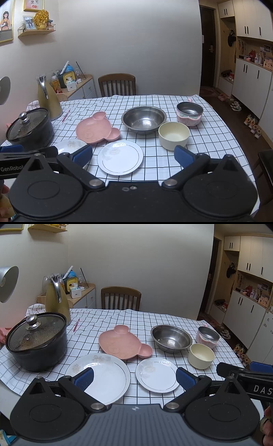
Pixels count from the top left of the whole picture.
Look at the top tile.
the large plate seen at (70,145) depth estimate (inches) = 18
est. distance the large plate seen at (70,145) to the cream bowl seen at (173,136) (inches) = 16
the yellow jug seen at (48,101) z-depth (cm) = 61
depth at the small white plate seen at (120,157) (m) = 0.42
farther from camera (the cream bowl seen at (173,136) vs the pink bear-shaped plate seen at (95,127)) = pink bear-shaped plate
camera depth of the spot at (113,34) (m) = 1.14
